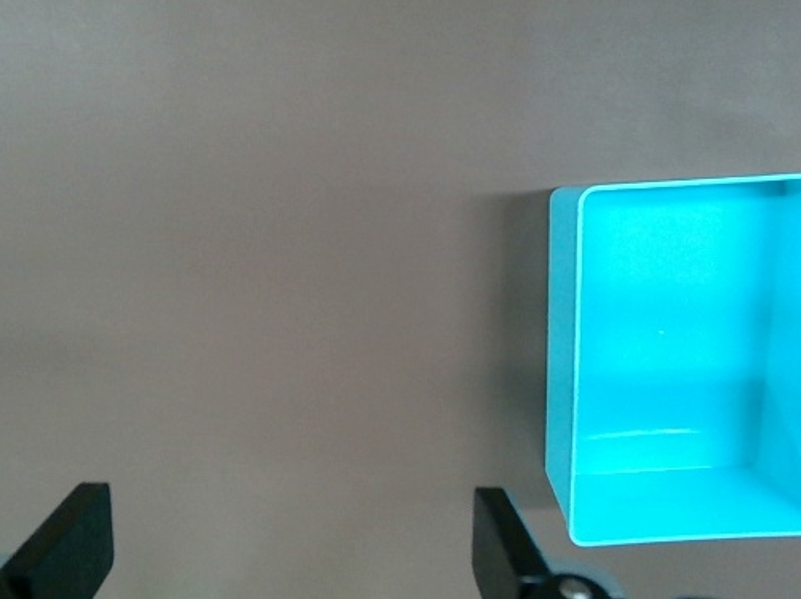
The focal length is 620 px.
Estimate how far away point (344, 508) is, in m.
0.657
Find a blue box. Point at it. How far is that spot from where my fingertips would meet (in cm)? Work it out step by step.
Where the fingertips would meet: pixel (298, 500), depth: about 16.4 cm
Blue box: pixel (696, 412), depth: about 62.8 cm
Forward = object depth - fingertip depth = 62.8 - 16.4 = 46.4 cm
Right of the fingertips: about 37.6 cm
Down from the fingertips: about 8.1 cm
Straight-line distance = sqrt(forward^2 + right^2 + down^2) = sqrt(46.4^2 + 37.6^2 + 8.1^2) = 60.3 cm
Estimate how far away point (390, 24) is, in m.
0.546
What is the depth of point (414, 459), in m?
0.643
